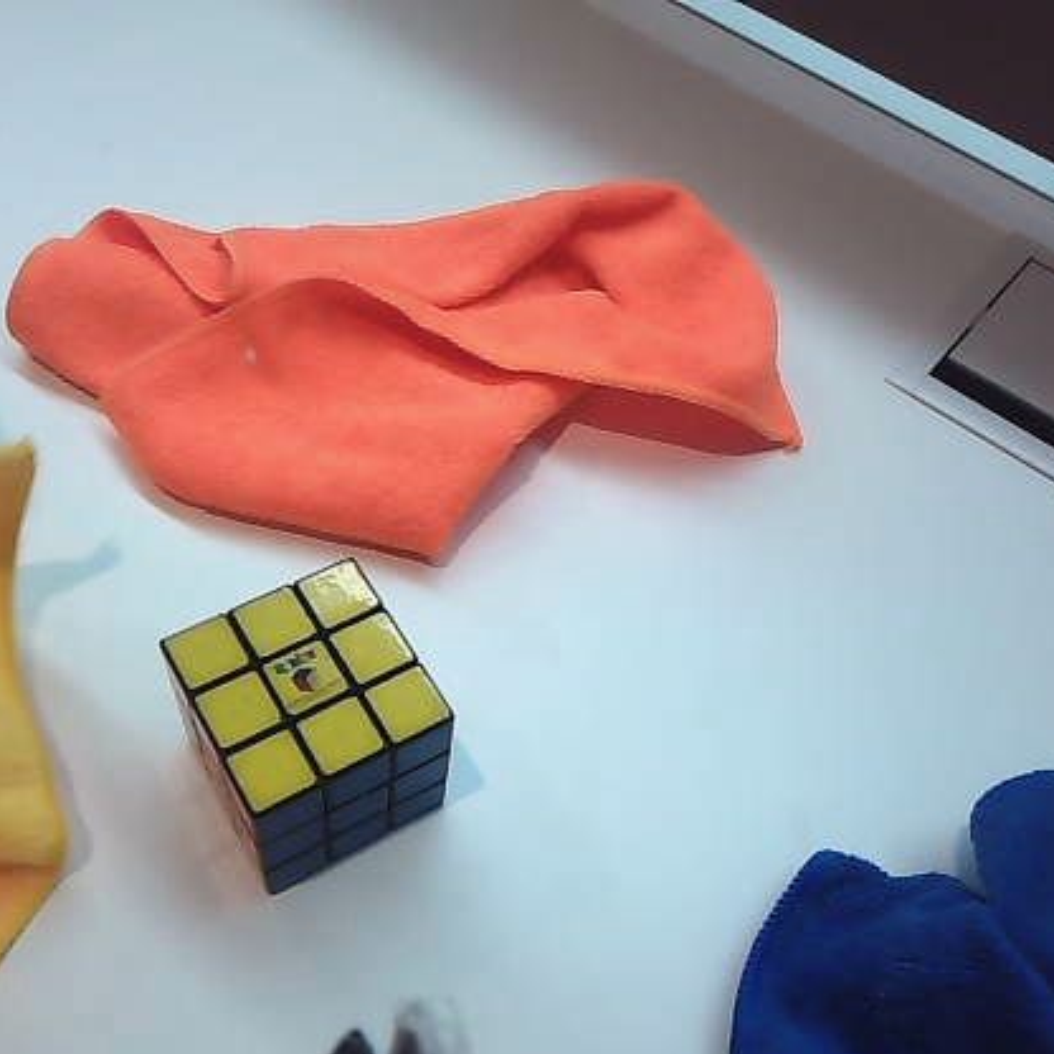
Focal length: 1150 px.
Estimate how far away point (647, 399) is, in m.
0.41
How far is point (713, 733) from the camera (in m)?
0.36
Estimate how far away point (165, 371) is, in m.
0.40
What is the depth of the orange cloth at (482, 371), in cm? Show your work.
Real size ~ 23.9 cm
Endpoints: (93, 393), (774, 355)
Apparent size = sqrt((774 - 93)**2 + (393 - 355)**2) = 682 px
Depth = focal length * real size / apparent size = 1150 * 23.9 / 682 = 40.3 cm
